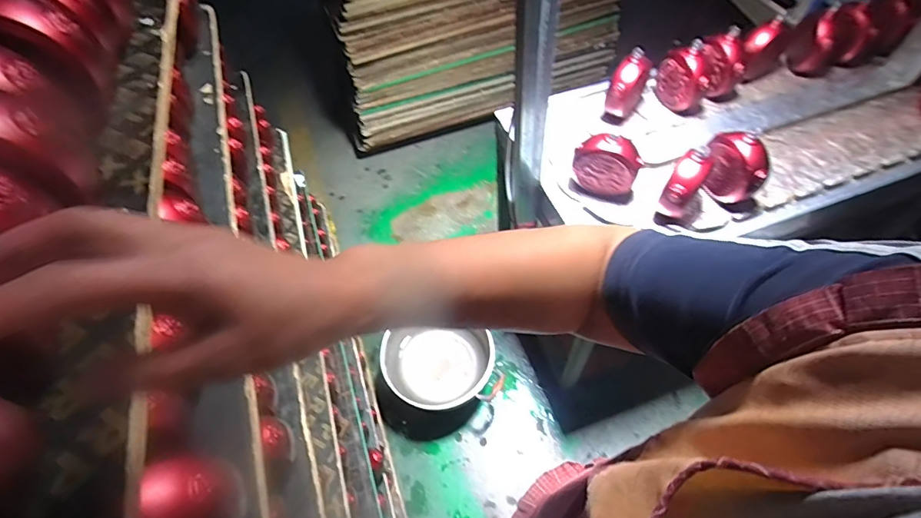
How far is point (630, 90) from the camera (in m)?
1.04
